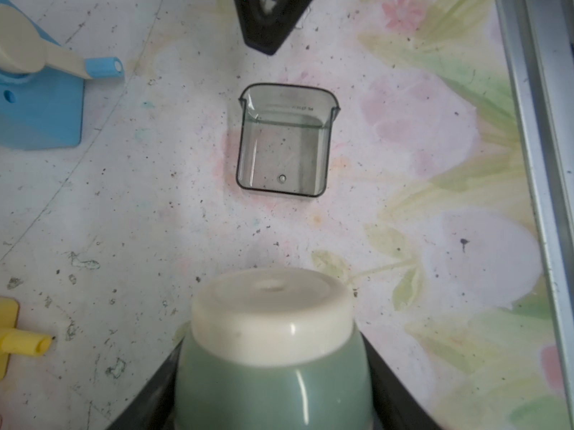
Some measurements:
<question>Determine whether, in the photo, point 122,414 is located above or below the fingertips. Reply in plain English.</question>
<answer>In the photo, point 122,414 is below the fingertips.</answer>
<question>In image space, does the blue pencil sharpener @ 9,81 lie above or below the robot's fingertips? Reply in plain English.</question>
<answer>The blue pencil sharpener @ 9,81 appears above the robot's fingertips in the shot.</answer>
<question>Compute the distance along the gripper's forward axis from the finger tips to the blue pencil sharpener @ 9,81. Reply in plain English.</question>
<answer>Ignoring sideways offset, the blue pencil sharpener @ 9,81 is ahead of the fingertips along the approach axis by 6.9 cm.</answer>
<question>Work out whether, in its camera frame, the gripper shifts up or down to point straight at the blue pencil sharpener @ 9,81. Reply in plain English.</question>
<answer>For pointing at the blue pencil sharpener @ 9,81, the required shift in the wrist image is up.</answer>
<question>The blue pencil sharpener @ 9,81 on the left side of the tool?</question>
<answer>Yes</answer>
